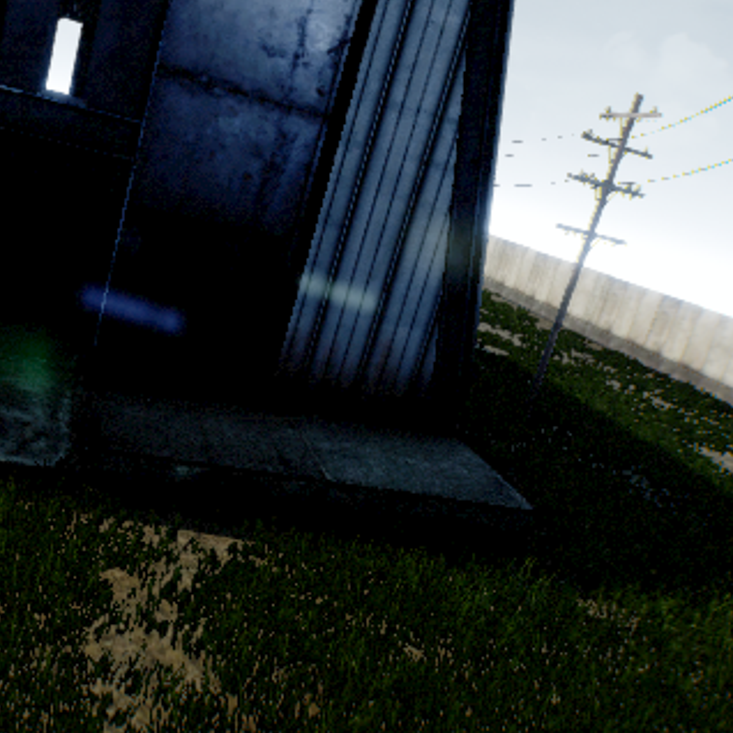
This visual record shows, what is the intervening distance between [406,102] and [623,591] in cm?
981

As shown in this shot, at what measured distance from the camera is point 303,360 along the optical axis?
15982mm

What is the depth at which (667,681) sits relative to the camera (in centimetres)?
1152

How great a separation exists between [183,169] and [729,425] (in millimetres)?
24124

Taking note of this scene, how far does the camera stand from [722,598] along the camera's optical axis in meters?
14.3

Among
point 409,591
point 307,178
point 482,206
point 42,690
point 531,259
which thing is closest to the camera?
point 42,690

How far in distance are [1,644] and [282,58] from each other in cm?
1097

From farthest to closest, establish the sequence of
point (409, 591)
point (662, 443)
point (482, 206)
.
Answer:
point (662, 443), point (482, 206), point (409, 591)

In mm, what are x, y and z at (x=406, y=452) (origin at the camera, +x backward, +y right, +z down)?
(-15694, 687, 1693)

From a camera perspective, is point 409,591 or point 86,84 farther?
point 86,84

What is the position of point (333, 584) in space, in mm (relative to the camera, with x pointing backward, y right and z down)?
(-10749, -567, 3005)

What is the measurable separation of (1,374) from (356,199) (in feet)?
25.6

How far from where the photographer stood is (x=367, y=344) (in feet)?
53.8

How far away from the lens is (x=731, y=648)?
12.6 metres

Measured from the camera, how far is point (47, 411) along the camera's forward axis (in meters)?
12.4

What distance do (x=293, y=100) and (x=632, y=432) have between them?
52.9 ft

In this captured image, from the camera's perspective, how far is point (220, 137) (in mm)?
13713

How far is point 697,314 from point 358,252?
26.9 metres

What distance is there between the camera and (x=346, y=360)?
16.3 metres

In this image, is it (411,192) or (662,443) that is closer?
(411,192)

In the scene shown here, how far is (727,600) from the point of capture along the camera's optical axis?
1453 centimetres

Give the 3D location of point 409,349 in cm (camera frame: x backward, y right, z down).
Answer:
(-1678, 81, -46)
